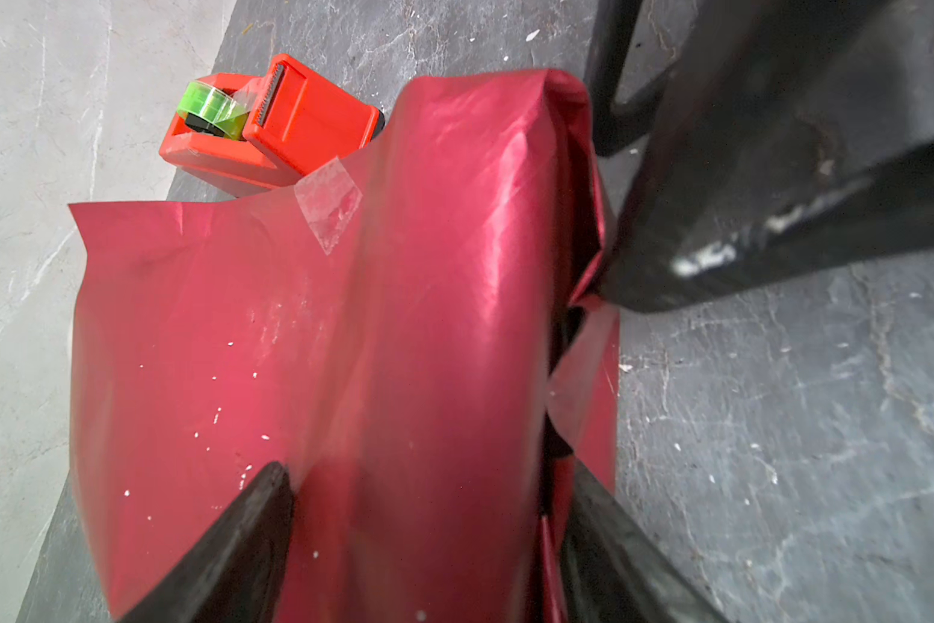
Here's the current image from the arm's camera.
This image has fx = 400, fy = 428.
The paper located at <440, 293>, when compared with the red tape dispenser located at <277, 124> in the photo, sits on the right.
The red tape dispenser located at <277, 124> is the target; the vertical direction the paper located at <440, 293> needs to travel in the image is up.
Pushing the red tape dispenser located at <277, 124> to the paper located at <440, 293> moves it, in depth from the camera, closer
